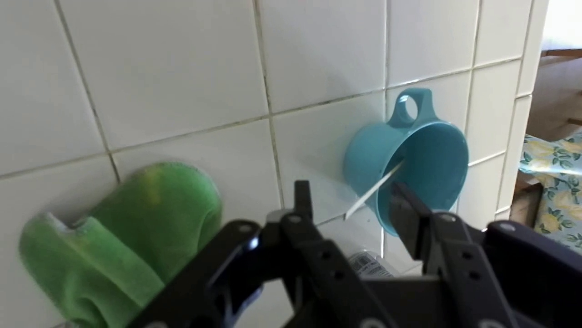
**Question:** Which object, the stick located at (x=373, y=189) or the point at (x=366, y=284), has more distance to the camera?
**Answer:** the stick located at (x=373, y=189)

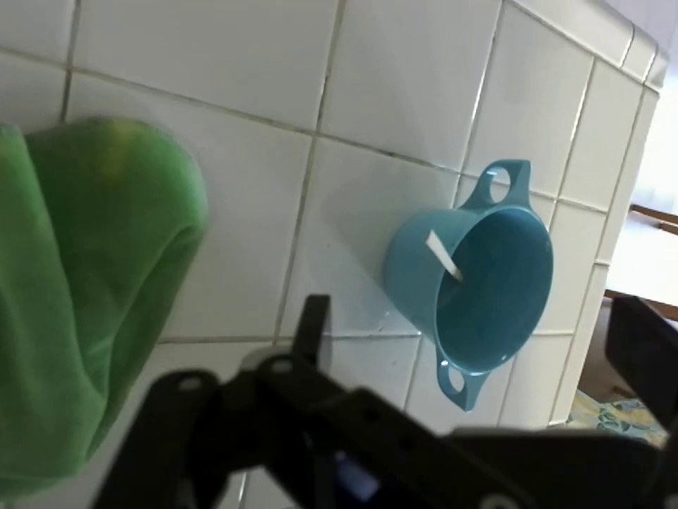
**Question:** Which object, the point at (x=632, y=242) or the thin pale stick located at (x=445, y=256), has more distance to the camera?
**Answer:** the point at (x=632, y=242)

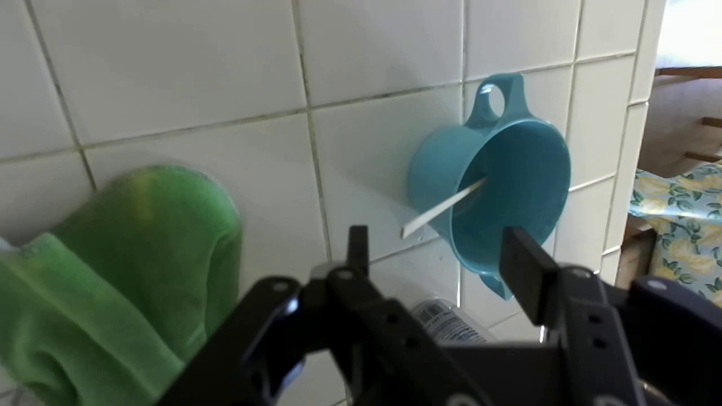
**Question:** Which object, the slender pale stick located at (x=444, y=207) or the point at (x=630, y=87), has more distance to the camera?
**Answer:** the point at (x=630, y=87)

